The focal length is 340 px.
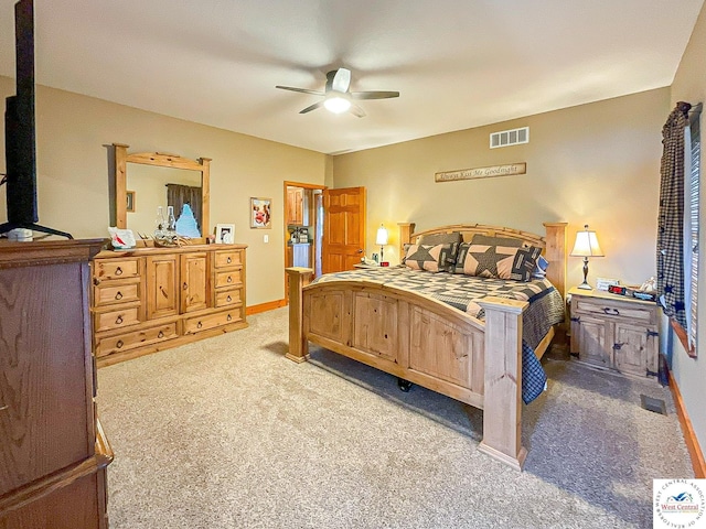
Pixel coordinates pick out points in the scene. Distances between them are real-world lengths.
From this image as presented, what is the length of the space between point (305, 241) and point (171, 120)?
3718 millimetres

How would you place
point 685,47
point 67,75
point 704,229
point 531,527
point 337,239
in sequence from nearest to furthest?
point 531,527, point 704,229, point 685,47, point 67,75, point 337,239

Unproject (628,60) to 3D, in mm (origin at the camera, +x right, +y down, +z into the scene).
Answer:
(2146, -1596, 2643)

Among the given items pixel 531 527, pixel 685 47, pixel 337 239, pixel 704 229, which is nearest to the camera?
pixel 531 527

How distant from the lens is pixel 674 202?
221 cm

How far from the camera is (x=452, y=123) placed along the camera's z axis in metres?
4.26

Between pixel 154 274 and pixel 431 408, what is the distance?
307cm

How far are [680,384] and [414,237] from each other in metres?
3.21

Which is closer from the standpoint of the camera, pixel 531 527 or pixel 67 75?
pixel 531 527

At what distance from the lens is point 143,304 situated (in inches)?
140

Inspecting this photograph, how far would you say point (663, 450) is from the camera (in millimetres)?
1969

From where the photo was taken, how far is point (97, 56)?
2.66m

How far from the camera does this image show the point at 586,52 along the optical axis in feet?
8.25

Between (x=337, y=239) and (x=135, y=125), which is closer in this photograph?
(x=135, y=125)

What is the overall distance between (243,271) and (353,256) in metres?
2.04

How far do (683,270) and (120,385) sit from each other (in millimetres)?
4229

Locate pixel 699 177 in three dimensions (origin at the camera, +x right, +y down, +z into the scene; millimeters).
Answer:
(2008, -501, 1962)

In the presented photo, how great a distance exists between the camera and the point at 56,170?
3326mm

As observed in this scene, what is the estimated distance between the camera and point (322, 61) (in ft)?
8.76

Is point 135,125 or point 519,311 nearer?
point 519,311

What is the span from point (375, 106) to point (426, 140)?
148 cm

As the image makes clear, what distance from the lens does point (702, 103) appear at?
1961 mm

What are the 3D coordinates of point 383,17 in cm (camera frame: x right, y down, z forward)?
(19, -155, 212)
